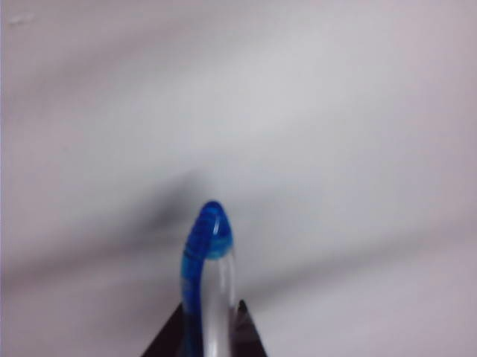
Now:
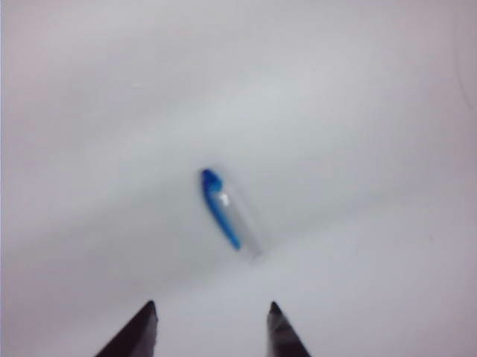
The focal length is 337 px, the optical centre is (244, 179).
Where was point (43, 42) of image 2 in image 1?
out of view
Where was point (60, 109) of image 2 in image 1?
out of view
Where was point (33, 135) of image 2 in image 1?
out of view
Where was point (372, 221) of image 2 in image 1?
[447, 264]
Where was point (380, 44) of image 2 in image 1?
out of view
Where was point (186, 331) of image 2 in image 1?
out of view
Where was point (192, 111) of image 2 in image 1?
[153, 86]
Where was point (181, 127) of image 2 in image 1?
[132, 117]
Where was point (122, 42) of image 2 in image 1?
out of view
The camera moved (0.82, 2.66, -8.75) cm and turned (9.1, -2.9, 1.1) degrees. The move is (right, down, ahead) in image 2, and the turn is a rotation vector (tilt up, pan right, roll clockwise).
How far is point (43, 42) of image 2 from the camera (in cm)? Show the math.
Match in image 1: out of view, so can't triangulate
Depth by eye ≈ 16.1 cm
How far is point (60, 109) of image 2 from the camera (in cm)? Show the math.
Match in image 1: out of view, so can't triangulate
Depth by eye ≈ 17.2 cm
